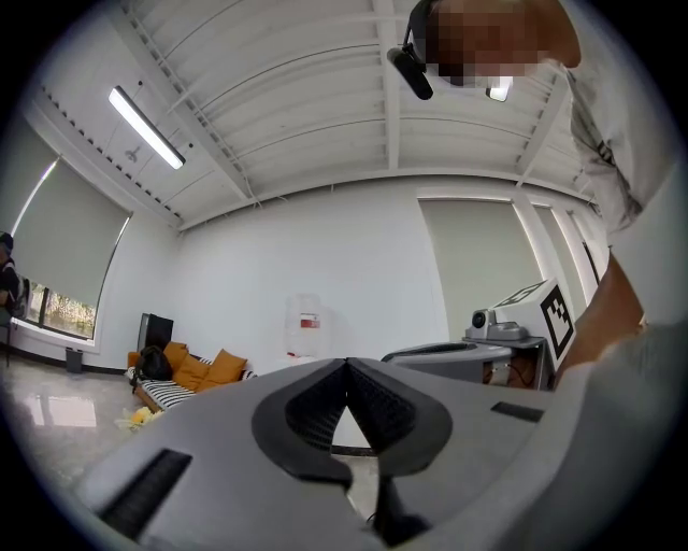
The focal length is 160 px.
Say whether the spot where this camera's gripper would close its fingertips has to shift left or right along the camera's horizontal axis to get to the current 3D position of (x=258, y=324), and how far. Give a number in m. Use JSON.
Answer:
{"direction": "left", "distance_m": 0.875}

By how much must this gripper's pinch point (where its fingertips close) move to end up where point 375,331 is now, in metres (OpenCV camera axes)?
(0.242, 0.406, 1.155)

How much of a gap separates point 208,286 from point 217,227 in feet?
3.583

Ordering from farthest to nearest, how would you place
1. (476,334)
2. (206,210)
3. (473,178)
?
(206,210) > (473,178) > (476,334)

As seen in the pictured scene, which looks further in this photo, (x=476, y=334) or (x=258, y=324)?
(x=258, y=324)

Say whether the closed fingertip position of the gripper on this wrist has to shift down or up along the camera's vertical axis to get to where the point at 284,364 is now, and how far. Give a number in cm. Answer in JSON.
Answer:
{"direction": "down", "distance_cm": 55.5}

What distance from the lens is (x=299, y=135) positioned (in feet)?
4.654

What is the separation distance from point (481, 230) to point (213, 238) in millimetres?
3809

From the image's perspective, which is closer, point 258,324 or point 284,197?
point 258,324

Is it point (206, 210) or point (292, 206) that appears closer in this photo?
point (292, 206)

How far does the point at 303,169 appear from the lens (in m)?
1.847

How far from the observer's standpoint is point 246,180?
72.87 inches

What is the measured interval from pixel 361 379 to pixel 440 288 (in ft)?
4.772

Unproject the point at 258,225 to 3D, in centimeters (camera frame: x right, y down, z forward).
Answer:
(-118.4, -68.9, 202.3)

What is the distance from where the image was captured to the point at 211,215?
2.198m

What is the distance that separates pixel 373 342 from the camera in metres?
1.238

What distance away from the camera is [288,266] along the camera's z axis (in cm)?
166.3

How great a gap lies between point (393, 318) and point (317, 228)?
1.235 metres

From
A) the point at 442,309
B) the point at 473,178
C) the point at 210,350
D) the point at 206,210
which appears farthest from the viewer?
the point at 206,210

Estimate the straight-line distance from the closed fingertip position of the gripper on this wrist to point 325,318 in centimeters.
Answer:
132.7

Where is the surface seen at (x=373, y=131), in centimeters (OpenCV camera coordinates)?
(31.0, -155.5, 140.2)

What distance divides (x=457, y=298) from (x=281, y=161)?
2.508 m

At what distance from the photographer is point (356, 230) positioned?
1.662 metres

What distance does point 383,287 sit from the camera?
1.388 m

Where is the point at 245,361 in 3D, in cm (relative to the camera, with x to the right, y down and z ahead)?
(-94.7, 81.8, 130.5)

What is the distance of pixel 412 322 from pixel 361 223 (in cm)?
110.7

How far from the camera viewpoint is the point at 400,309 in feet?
4.244
